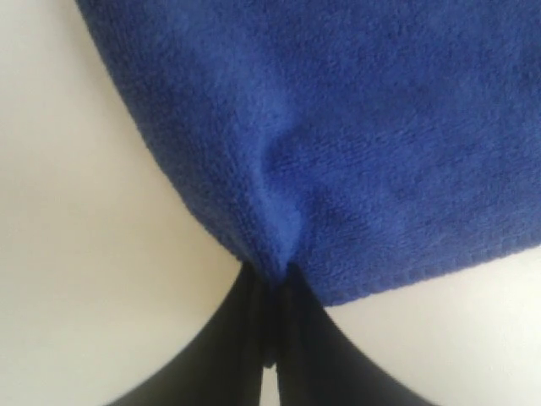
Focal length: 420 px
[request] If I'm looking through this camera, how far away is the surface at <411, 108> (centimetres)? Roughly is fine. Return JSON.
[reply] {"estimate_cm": 13}
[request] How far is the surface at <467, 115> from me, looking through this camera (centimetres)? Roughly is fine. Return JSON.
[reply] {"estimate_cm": 14}
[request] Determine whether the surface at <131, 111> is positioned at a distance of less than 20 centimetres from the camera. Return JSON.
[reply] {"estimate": true}
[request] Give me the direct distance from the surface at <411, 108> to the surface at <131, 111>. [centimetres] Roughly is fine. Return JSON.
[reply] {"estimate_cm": 9}
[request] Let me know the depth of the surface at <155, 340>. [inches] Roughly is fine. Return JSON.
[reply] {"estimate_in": 5}
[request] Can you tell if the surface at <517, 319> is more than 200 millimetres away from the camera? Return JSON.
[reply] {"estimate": false}
